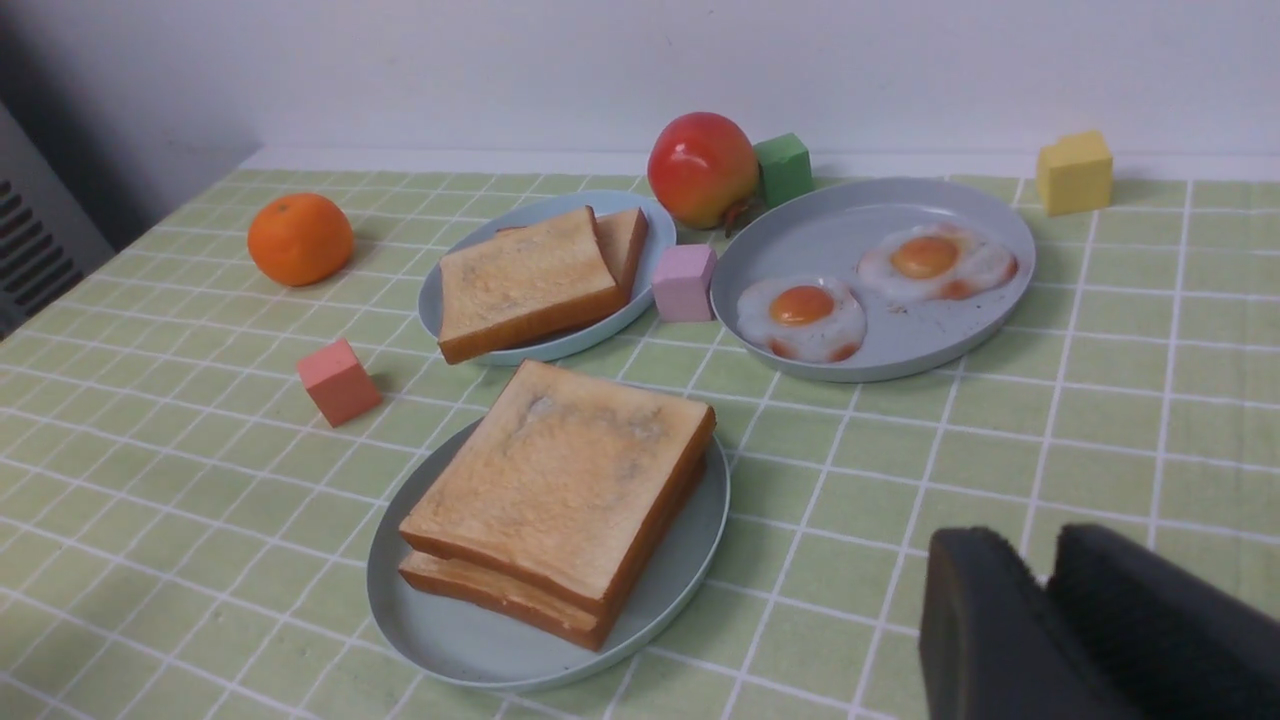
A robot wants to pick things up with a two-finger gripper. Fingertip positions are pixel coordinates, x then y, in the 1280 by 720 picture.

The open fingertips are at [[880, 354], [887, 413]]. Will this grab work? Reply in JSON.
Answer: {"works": true}

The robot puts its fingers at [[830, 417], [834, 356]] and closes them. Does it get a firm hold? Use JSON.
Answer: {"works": true}

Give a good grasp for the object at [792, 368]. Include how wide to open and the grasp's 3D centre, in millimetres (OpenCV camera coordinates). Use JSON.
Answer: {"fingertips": [[881, 415], [885, 352]], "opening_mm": 49, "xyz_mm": [118, 3, 477]}

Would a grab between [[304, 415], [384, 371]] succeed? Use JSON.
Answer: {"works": true}

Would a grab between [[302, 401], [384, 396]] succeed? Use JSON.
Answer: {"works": true}

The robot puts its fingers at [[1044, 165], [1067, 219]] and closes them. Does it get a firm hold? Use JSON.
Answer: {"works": true}

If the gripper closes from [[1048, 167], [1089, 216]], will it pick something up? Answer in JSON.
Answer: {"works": true}

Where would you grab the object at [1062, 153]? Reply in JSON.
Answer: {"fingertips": [[1021, 196], [1123, 180]]}

